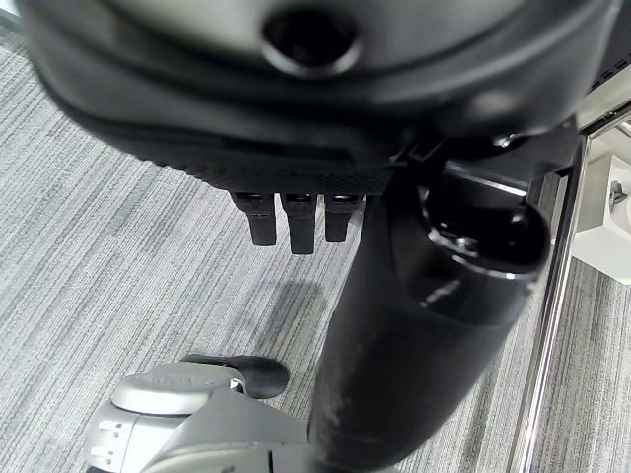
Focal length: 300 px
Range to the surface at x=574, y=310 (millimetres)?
716 millimetres
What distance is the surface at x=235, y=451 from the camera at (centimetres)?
12 centimetres
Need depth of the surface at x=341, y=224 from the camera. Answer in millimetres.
164 millimetres
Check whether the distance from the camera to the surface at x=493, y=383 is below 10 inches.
no
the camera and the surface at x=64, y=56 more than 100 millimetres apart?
no
